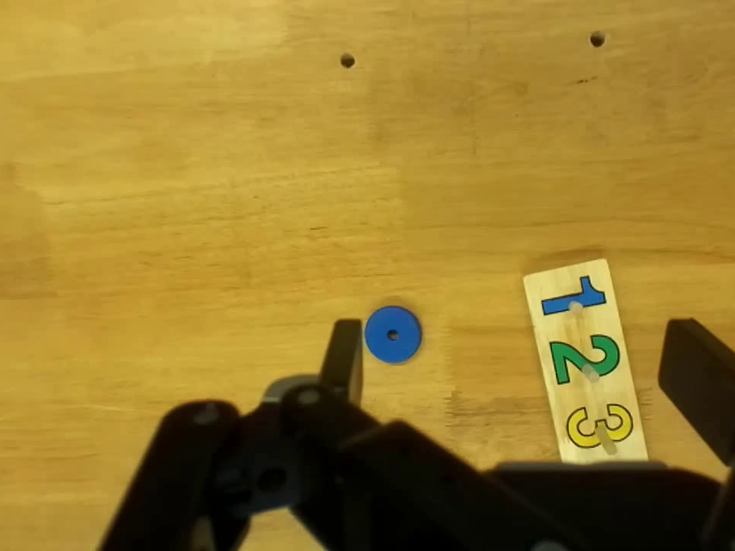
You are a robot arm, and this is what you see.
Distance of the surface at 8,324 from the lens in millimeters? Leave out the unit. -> 444
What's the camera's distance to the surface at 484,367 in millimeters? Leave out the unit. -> 375
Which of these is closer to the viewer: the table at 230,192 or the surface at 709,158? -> surface at 709,158
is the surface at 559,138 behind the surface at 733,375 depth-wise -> yes
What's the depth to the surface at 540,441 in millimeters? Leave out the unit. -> 370
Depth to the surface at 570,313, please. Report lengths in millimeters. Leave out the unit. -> 358
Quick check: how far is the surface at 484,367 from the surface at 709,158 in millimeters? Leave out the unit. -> 196
